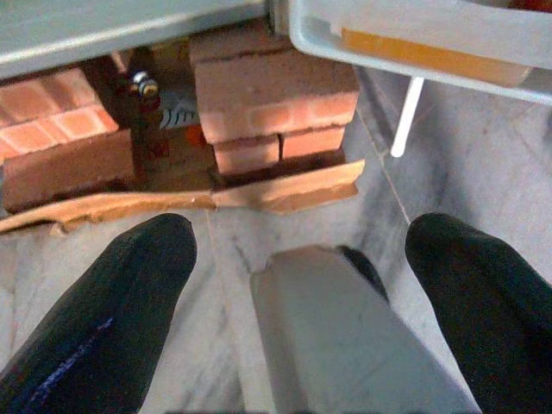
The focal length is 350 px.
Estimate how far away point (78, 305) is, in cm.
6.1
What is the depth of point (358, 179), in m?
0.61
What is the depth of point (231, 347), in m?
0.51
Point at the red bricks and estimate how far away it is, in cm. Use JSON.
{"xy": [271, 98], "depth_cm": 44.1}
